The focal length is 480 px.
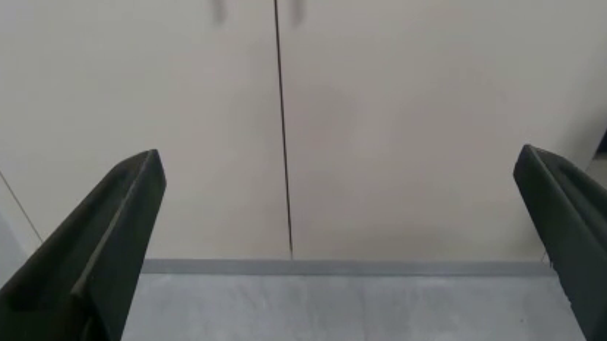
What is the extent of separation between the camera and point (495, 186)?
2.219 ft

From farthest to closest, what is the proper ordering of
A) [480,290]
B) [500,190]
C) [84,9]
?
[480,290] → [500,190] → [84,9]

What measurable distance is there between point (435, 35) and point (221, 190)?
14.05 inches

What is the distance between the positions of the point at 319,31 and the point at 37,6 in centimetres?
29.8

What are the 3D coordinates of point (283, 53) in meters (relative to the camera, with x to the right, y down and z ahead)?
(-0.023, -0.132, 0.542)

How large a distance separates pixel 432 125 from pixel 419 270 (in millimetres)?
379

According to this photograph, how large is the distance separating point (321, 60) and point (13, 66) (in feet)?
1.16

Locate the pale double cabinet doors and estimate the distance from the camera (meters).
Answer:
(278,76), 0.562 meters

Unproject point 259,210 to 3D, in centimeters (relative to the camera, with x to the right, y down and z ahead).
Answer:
(-6.5, 5.9, 71.8)

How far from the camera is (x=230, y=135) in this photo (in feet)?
2.04

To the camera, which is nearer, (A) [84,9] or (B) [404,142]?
(A) [84,9]

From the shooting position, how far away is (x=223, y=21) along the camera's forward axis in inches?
20.27

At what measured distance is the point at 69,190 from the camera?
27.10 inches

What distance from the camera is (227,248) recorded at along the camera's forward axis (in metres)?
0.78

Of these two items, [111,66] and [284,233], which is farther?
[284,233]

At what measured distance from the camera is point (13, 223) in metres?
0.73

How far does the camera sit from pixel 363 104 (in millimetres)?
587

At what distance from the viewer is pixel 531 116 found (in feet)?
1.95
